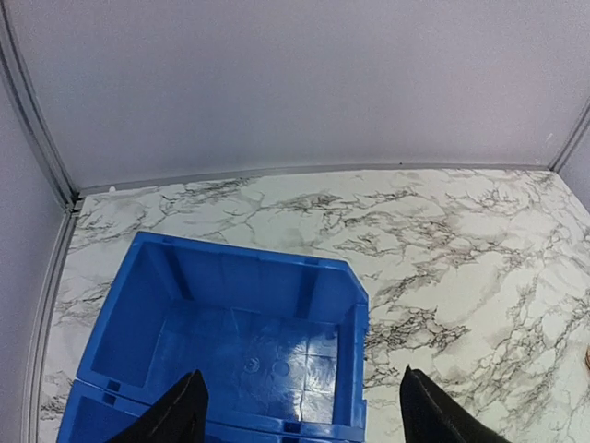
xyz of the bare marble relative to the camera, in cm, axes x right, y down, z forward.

[26.2, 5.1, 43.0]

